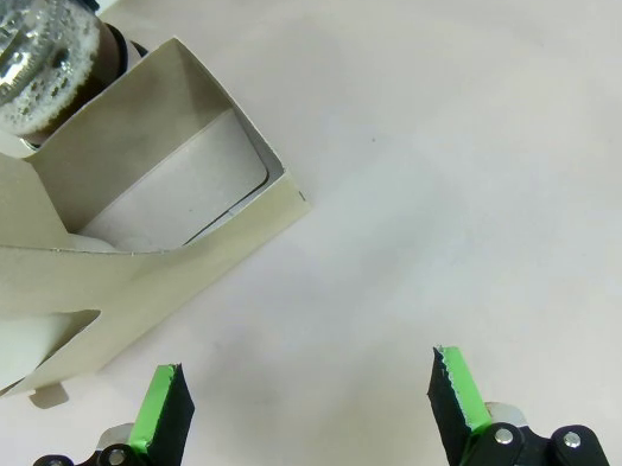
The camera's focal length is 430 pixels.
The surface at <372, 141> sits 25.3 cm from the camera.
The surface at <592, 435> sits 8.0 cm from the camera.
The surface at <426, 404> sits 22.7 cm from the camera.
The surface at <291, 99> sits 26.4 cm from the camera.
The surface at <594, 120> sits 23.4 cm from the camera.
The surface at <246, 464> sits 23.5 cm from the camera.
